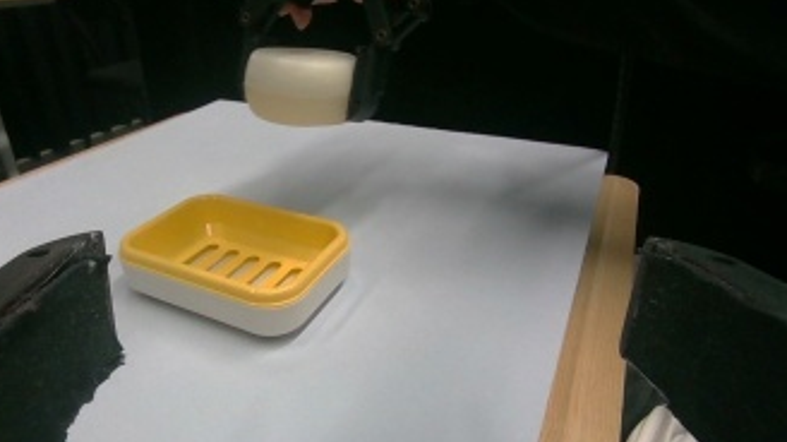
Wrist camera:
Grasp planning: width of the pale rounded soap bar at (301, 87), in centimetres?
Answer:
4.0 centimetres, roughly.
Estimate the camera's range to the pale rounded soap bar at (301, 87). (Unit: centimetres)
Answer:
27.8 centimetres.
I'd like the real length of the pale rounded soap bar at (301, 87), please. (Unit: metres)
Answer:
Around 0.058 metres, longest side.
